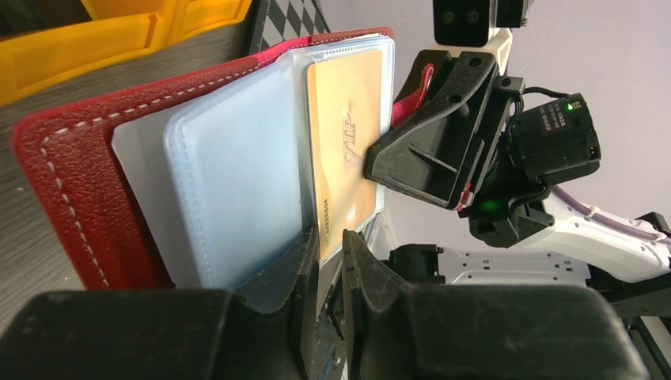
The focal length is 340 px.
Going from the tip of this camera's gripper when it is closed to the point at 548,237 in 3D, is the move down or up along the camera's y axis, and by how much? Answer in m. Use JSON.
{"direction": "down", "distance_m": 0.030}

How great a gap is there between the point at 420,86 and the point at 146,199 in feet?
0.561

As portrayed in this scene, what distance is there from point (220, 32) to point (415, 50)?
1.389 ft

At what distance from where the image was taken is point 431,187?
21.5 centimetres

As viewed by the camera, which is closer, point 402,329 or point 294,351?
point 402,329

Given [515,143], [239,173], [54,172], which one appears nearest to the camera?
[54,172]

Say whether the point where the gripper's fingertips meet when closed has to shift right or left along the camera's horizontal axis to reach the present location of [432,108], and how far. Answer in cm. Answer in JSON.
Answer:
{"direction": "right", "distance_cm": 5.9}

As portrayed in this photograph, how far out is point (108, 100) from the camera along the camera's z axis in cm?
7.4

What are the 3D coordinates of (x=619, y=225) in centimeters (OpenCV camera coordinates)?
(31.5, 3.8, 37.5)

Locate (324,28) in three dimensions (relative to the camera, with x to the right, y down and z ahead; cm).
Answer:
(-1.9, -27.2, 56.8)

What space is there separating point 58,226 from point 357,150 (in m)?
0.113

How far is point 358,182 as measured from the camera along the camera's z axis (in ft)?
0.546

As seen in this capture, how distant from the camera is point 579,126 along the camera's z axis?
0.252m

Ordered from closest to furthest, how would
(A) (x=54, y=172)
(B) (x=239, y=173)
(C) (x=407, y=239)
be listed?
(A) (x=54, y=172)
(B) (x=239, y=173)
(C) (x=407, y=239)

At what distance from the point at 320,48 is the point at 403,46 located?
1.950 feet

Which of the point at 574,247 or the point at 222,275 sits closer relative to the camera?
the point at 222,275

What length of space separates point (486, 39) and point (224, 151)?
219mm

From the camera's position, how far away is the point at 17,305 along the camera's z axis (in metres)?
0.166

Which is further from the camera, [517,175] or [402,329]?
[517,175]

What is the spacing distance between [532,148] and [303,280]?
9.87 inches

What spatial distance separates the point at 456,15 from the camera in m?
0.237

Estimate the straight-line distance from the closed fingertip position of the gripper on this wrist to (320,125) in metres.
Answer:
0.048

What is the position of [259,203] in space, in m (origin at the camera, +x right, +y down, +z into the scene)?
(-0.024, 0.004, 0.109)

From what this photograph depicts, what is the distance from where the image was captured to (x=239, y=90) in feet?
0.307

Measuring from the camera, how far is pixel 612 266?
0.384m

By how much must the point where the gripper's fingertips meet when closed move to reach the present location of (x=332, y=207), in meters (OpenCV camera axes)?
(0.002, -0.011, 0.001)

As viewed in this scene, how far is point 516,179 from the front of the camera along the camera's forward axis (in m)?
0.311
